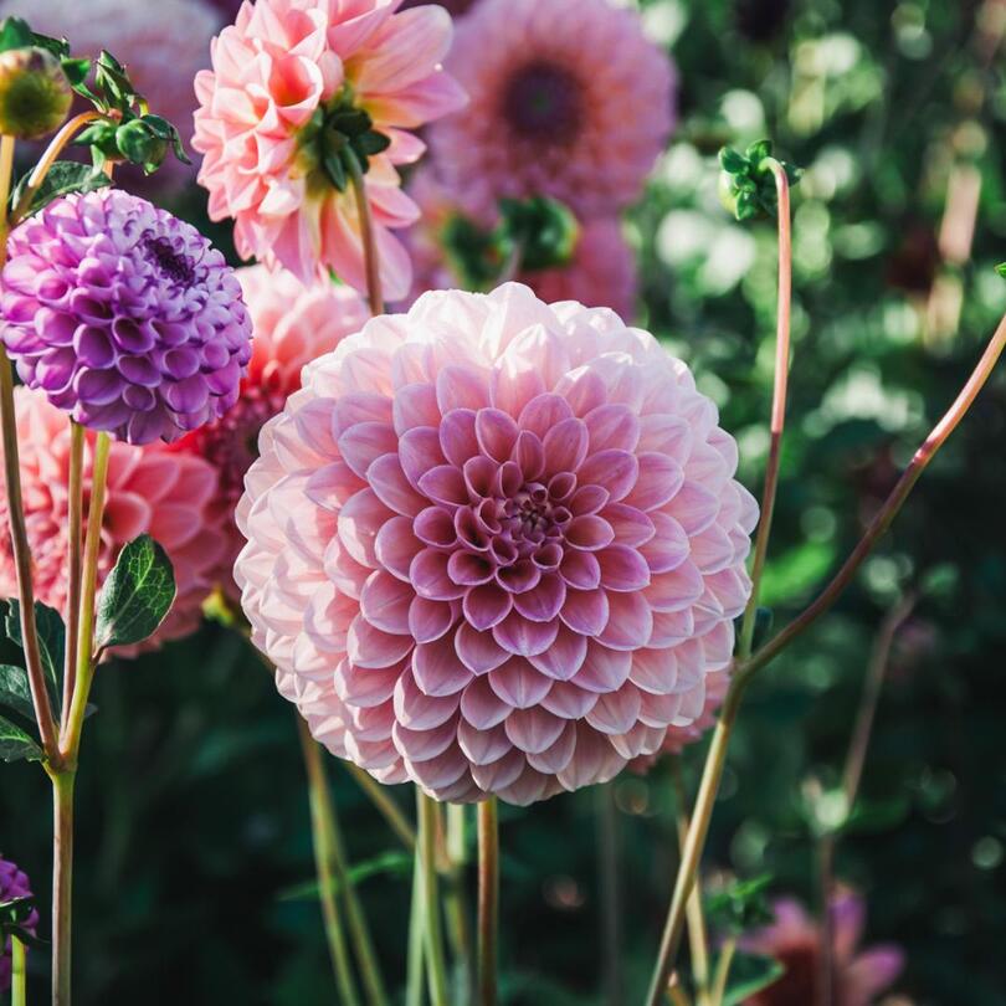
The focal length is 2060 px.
I want to know how far the green stem at (62, 883) is from the flower stem at (775, 404). Answer in cm.
17.6cm

Compute the depth of the flower stem at (775, 404) in camera coordinates. Answer in cm.
43.5cm

please estimate depth for the green stem at (62, 883)
Answer in cm.
40.9cm

Depth reading at the layered petal rosette at (497, 545), in cm?
42.1cm

How far does the spot at pixel (66, 261) lie from the point of view of this shot, in cm?
38.8cm

At what distance from the camera does the spot at pixel (417, 27) appear, in cm?
46.0cm

Is the spot at pixel (580, 693) less than 20cm away from where the picture was taken? Return a boolean.
false

Is the spot at pixel (3, 293) in excess of 20cm from the lens? Return a boolean.
true

